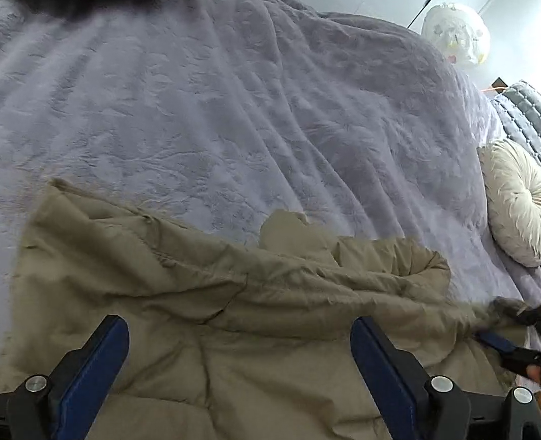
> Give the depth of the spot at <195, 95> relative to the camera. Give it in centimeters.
35.9
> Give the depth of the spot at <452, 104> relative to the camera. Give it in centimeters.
58.5
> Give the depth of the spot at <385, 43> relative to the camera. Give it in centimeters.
57.8
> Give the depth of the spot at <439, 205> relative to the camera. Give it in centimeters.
55.9
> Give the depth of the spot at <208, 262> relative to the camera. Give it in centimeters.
15.8
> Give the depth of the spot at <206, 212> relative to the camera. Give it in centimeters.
27.9
